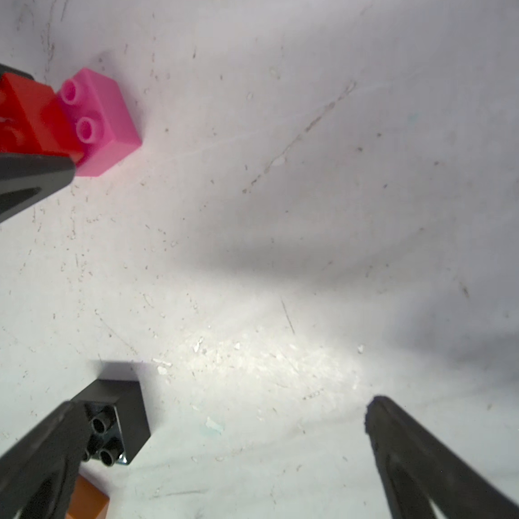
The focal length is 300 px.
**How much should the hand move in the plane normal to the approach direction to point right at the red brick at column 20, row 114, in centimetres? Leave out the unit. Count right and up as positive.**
-7, +8

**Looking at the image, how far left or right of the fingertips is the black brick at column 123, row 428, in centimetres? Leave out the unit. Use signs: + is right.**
-5

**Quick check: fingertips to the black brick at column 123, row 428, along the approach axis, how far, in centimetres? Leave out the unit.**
3

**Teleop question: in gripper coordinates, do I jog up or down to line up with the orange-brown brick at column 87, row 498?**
down

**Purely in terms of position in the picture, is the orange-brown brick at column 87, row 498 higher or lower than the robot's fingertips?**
lower

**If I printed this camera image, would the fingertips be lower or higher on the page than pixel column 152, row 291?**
lower

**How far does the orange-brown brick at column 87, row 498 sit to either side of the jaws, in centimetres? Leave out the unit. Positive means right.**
-8

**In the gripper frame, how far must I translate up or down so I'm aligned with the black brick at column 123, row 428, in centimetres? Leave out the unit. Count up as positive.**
-6

